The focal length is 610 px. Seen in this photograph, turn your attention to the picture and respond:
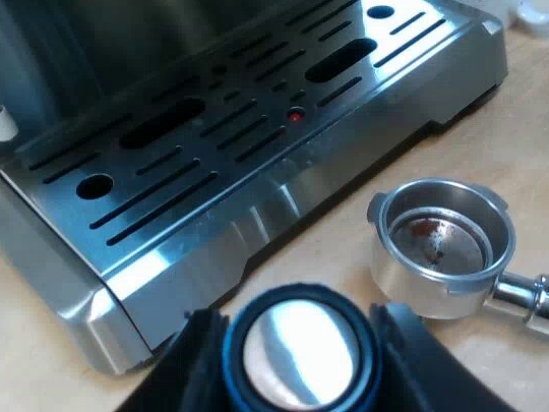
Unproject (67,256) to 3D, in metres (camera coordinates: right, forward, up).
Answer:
(-0.097, 0.292, -0.024)

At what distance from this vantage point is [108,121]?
36.0 cm

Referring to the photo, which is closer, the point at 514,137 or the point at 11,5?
the point at 11,5

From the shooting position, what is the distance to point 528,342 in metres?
0.298

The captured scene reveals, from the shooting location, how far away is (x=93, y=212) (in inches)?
12.16

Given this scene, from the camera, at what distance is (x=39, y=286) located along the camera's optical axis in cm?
28.7

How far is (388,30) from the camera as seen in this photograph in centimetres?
39.6

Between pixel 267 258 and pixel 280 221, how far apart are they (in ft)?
0.115

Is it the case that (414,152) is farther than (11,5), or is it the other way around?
(414,152)

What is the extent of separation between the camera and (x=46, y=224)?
0.311 metres

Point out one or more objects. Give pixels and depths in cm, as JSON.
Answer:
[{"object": "metal holder", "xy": [443, 242], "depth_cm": 28.9}, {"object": "blue tamper", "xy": [301, 356], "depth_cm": 9.4}]

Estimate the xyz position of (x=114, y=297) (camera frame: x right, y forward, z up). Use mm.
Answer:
(-71, 276, -41)

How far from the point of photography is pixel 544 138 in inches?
15.56

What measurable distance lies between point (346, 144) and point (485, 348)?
0.127 metres

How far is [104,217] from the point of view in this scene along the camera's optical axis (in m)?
0.306

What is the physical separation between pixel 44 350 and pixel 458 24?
1.014 feet

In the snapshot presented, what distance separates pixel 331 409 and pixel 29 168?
0.947ft

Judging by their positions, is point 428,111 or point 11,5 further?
point 428,111
